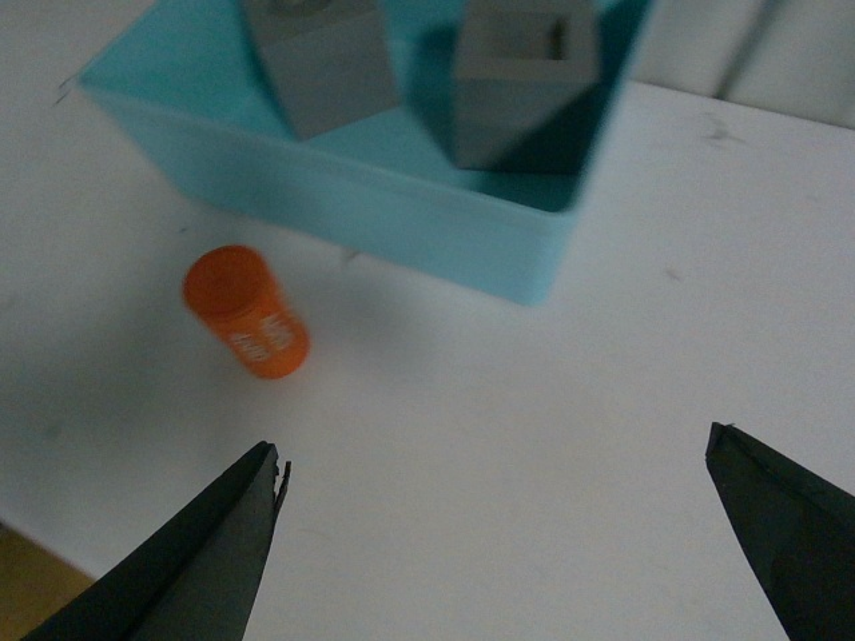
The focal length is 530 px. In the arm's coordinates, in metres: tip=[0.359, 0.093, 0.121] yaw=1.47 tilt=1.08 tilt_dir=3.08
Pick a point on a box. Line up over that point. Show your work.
Box: pixel (376, 186)
Spot straight below the gripper: (467, 578)
Error right in the picture: about -0.044 m
Error up in the picture: about 0.179 m
Picture right, in the arm's axes = (cos(yaw), sin(yaw)) = (cos(1.47), sin(1.47)) = (0.101, 0.995)
Picture up, in the arm's axes = (-sin(yaw), cos(yaw)) = (-0.995, 0.101)
Move = error right * picture right + error up * picture up = -0.044 * (0.101, 0.995) + 0.179 * (-0.995, 0.101) = (-0.183, -0.026) m
Target = tip + move = (0.359, 0.093) + (-0.183, -0.026) = (0.176, 0.067) m
Length of the move = sqrt((-0.183)^2 + (-0.026)^2) = 0.185 m
Lined up already (within 0.02 m)? 0.185 >= 0.02, so no
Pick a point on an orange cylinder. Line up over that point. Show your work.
Orange cylinder: pixel (233, 293)
Spot straight below the gripper: (467, 578)
Error right in the picture: about -0.115 m
Error up in the picture: about 0.121 m
Picture right, in the arm's axes = (cos(yaw), sin(yaw)) = (cos(1.47), sin(1.47)) = (0.101, 0.995)
Picture up, in the arm's axes = (-sin(yaw), cos(yaw)) = (-0.995, 0.101)
Move = error right * picture right + error up * picture up = -0.115 * (0.101, 0.995) + 0.121 * (-0.995, 0.101) = (-0.132, -0.102) m
Target = tip + move = (0.359, 0.093) + (-0.132, -0.102) = (0.227, -0.009) m
Length of the move = sqrt((-0.132)^2 + (-0.102)^2) = 0.167 m
Lined up already (within 0.02 m)? 0.167 >= 0.02, so no
